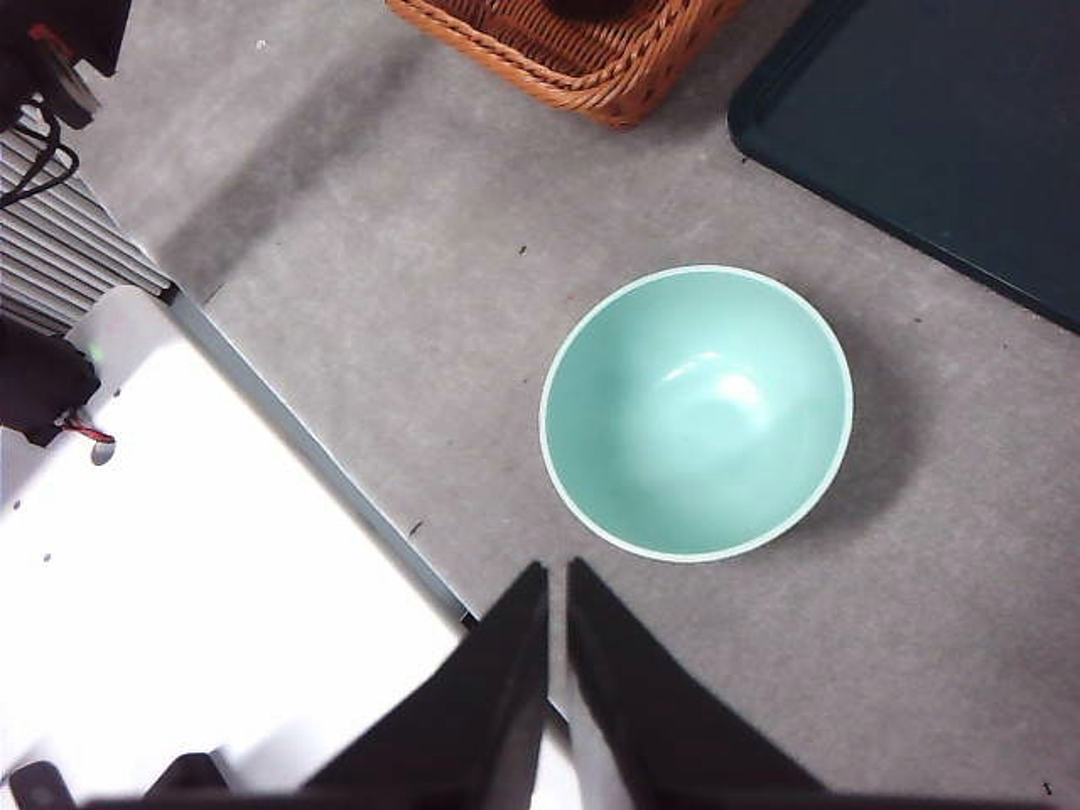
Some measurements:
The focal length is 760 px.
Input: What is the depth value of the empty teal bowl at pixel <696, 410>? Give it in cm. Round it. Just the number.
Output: 35
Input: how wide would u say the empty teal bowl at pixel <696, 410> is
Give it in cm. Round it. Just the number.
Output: 12
